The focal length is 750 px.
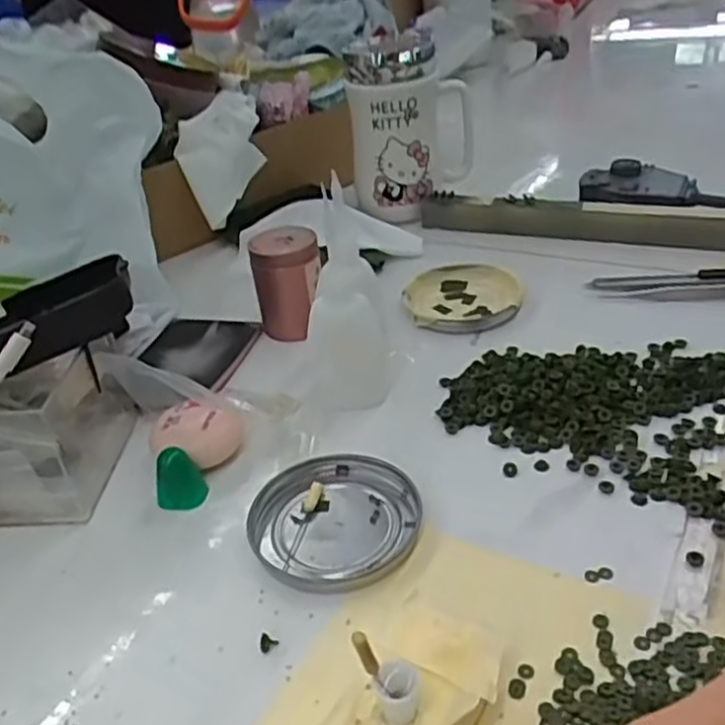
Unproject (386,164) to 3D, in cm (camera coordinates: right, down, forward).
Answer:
(2.0, -16.2, 61.1)

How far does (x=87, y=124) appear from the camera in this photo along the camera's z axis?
1.658 feet

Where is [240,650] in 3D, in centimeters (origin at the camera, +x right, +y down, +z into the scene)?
(-4.9, 11.6, 30.1)

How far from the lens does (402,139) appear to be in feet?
1.972

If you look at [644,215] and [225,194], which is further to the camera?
[225,194]

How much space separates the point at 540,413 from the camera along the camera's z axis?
393mm

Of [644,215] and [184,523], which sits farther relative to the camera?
[644,215]

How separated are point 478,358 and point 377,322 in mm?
78

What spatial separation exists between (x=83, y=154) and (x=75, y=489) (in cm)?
25.7

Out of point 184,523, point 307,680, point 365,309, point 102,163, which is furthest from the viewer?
point 102,163

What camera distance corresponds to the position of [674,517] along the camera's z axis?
335mm

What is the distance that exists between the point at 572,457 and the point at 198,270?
395mm

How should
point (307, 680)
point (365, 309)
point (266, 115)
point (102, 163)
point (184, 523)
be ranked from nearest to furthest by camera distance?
point (307, 680) < point (184, 523) < point (365, 309) < point (102, 163) < point (266, 115)

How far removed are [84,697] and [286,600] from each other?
0.282ft

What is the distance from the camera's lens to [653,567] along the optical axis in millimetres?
316

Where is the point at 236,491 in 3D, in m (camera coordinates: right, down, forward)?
(-0.064, 0.066, 0.382)

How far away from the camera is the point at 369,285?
45.3 cm

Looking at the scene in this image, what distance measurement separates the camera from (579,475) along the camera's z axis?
0.364m

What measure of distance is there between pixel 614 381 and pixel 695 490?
0.086 m

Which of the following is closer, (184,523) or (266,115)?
(184,523)

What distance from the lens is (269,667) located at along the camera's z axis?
0.293 meters

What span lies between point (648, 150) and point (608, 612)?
1077 millimetres

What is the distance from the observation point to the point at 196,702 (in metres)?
0.283
